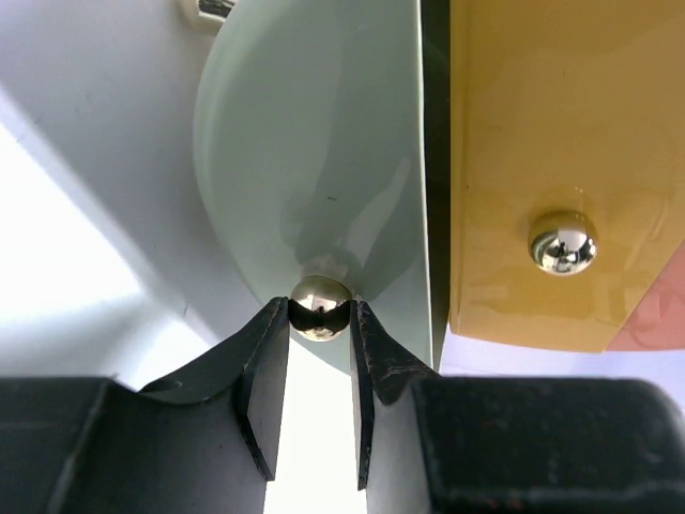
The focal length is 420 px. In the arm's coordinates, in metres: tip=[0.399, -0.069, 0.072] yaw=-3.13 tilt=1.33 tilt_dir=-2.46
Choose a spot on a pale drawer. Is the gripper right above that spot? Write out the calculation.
Pale drawer: at (322, 150)
Spot straight below the gripper: (181, 292)
Error right in the image ≈ -0.027 m, after correcting for the viewing angle (in raw pixels, the point is right of the landing spot)
Error up in the image ≈ 0.053 m
Image right, in the arm's axes = (cos(yaw), sin(yaw)) = (cos(-3.13), sin(-3.13)) = (-1.000, -0.012)
Image up, in the arm's axes = (-sin(yaw), cos(yaw)) = (0.012, -1.000)
Move = error right × image right + error up × image up = -0.027 × (-1.000, -0.012) + 0.053 × (0.012, -1.000) = (0.028, -0.053) m
Target = tip + move = (0.399, -0.069) + (0.028, -0.053) = (0.427, -0.122) m
Length of the move = √(0.028² + (-0.053)²) = 0.060 m
Lined up (within 0.02 m)? 0.060 ≥ 0.02, so no
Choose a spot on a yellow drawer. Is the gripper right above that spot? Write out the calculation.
Yellow drawer: at (535, 129)
Spot straight below the gripper: (181, 292)
Error right in the image ≈ 0.009 m
Error up in the image ≈ 0.060 m
Image right, in the arm's axes = (cos(yaw), sin(yaw)) = (cos(-3.13), sin(-3.13)) = (-1.000, -0.012)
Image up, in the arm's axes = (-sin(yaw), cos(yaw)) = (0.012, -1.000)
Move = error right × image right + error up × image up = 0.009 × (-1.000, -0.012) + 0.060 × (0.012, -1.000) = (-0.008, -0.060) m
Target = tip + move = (0.399, -0.069) + (-0.008, -0.060) = (0.391, -0.129) m
Length of the move = √((-0.008)² + (-0.060)²) = 0.061 m
Lined up (within 0.02 m)? 0.061 ≥ 0.02, so no
